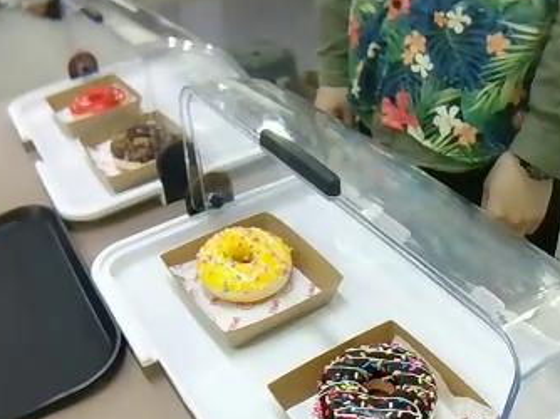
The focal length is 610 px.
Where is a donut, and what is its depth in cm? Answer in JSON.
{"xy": [379, 389], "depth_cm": 45.9}
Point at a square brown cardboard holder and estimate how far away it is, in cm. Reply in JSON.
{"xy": [309, 260], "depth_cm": 60.8}
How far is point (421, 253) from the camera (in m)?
0.362
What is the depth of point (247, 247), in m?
0.603
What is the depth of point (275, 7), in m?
3.650
